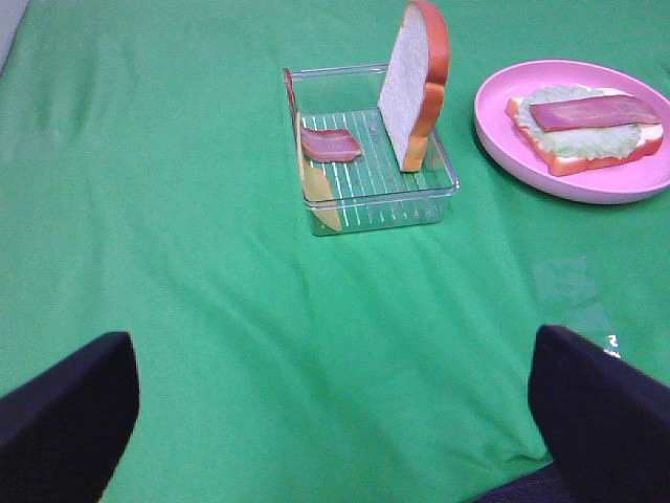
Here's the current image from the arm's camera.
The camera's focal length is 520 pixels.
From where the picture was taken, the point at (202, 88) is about 60 cm away.
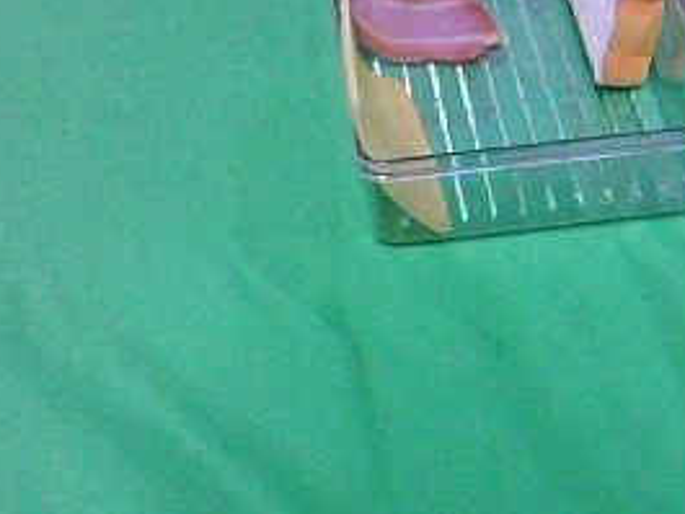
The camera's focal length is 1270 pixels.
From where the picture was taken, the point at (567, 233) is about 46 cm away.
